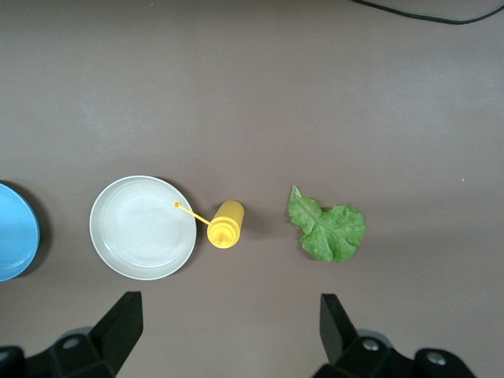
Along the gripper's pointing direction, the lettuce leaf lies ahead of the fingertips by thirty-nine centimetres.
In this image, the lettuce leaf sits on the gripper's right.
